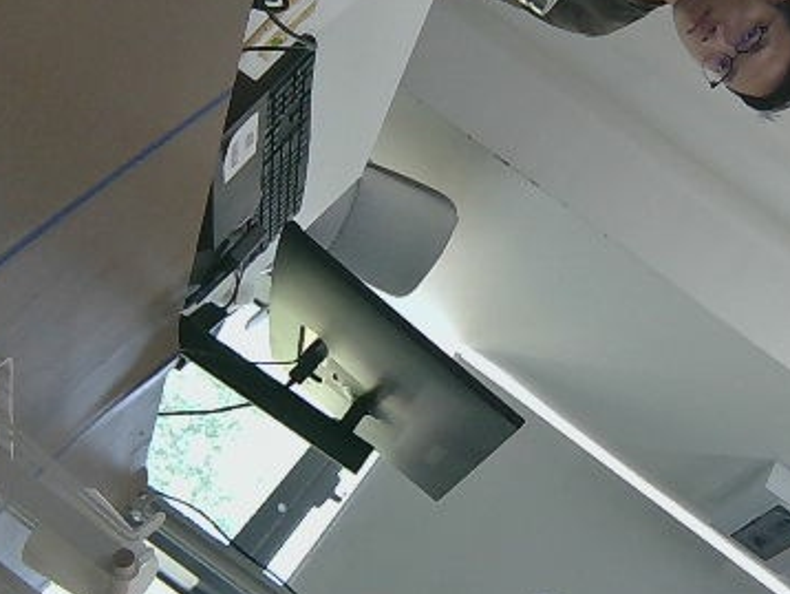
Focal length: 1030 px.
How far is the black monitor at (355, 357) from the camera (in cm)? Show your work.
Actual size ≈ 31.5 cm
Opposite edges: (271, 285), (480, 463)
Size in pixels = √((480 − 271)² + (463 − 285)²) = 275 px
Depth = focal length × actual size / size in pixels = 1030 × 31.5 / 275 = 118.0 cm
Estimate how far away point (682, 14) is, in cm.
172.6
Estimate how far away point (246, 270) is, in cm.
152.0
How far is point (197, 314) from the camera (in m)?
1.467
